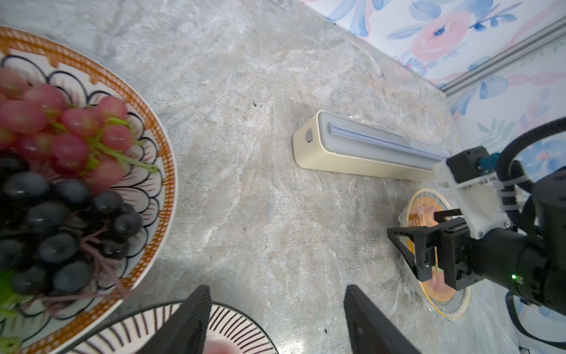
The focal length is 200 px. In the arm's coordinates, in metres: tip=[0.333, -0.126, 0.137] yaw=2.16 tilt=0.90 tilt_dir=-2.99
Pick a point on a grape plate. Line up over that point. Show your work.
Grape plate: pixel (165, 184)
Where the gripper would land: (220, 269)
Gap right in the picture ≈ -0.059 m
Gap up in the picture ≈ 0.066 m
Picture right, in the arm's axes = (cos(yaw), sin(yaw)) = (cos(2.16), sin(2.16)) = (-0.556, 0.831)
Picture up, in the arm's axes = (-sin(yaw), cos(yaw)) = (-0.831, -0.556)
Move = gap right × picture right + gap up × picture up = -0.059 × (-0.556, 0.831) + 0.066 × (-0.831, -0.556) = (-0.022, -0.086) m
Goal = tip + move = (0.333, -0.126) + (-0.022, -0.086) = (0.311, -0.212) m
Distance to move = √((-0.022)² + (-0.086)²) = 0.089 m
Lined up before the move (within 0.02 m)? 0.089 ≥ 0.02, so no
